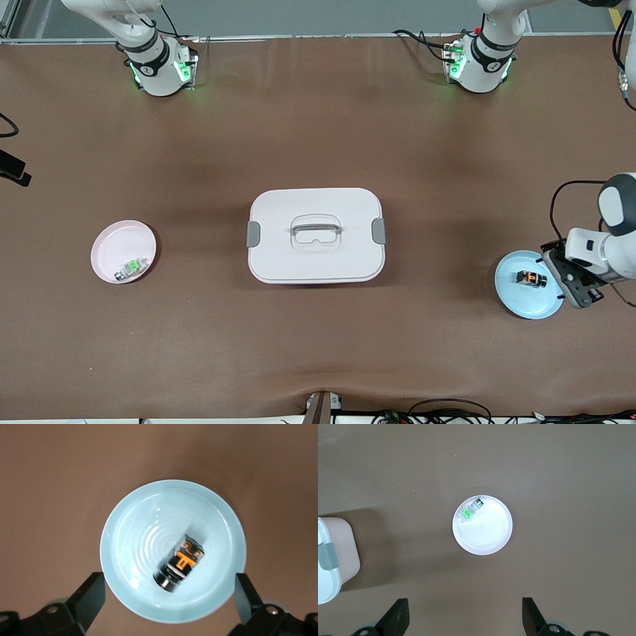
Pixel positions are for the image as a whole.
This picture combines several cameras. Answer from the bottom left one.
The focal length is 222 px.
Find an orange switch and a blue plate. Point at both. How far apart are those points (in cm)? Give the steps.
Orange switch: at (179, 565), depth ≈ 26.3 cm
Blue plate: at (122, 534), depth ≈ 28.9 cm
Difference in the image plane ≈ 8.2 cm
Depth difference = 28.9 - 26.3 = 2.6 cm
Straight-line distance = sqrt(difference in the image plane^2 + depth difference^2) = sqrt(8.2^2 + 2.6^2) = 8.6 cm
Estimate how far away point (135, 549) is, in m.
0.29
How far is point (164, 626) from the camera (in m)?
0.31
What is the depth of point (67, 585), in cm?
30.1
